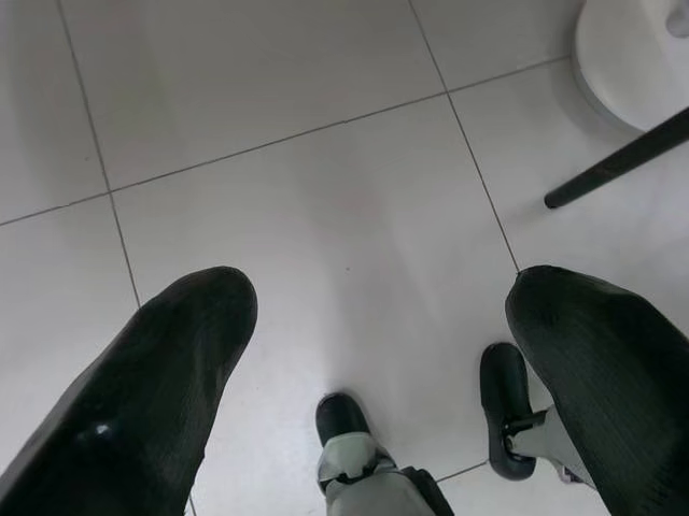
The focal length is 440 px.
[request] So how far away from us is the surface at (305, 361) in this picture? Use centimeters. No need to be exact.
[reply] Estimated at 64 centimeters.
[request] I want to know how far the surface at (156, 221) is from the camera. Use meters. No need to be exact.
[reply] 0.66 meters.
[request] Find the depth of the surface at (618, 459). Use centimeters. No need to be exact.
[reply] The camera is 7 centimeters from the surface at (618, 459).
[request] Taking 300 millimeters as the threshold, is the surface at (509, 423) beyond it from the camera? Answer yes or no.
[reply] yes
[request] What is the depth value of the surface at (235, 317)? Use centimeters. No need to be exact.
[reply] I'd say 9 centimeters.
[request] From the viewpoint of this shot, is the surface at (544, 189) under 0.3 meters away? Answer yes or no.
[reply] no
